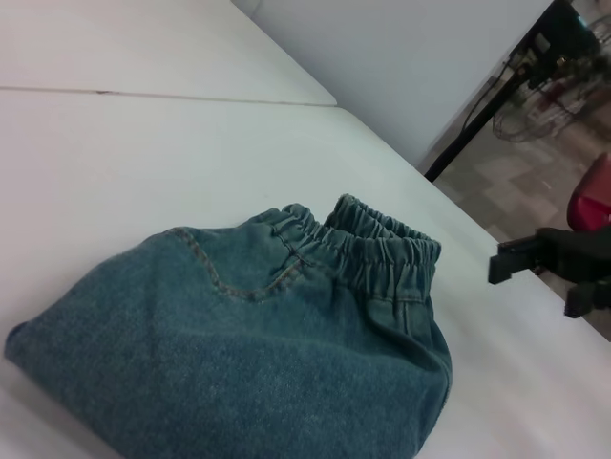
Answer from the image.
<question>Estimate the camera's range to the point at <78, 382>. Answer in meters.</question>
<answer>0.261m</answer>
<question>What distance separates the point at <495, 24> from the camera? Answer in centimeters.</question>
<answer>81.7cm</answer>
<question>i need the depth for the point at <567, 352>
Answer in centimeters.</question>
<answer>63.9cm</answer>
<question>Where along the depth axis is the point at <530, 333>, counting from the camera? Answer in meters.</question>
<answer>0.622m</answer>
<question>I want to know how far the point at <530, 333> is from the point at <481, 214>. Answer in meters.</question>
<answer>2.320m</answer>
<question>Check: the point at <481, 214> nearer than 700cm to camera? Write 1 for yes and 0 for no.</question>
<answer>1</answer>
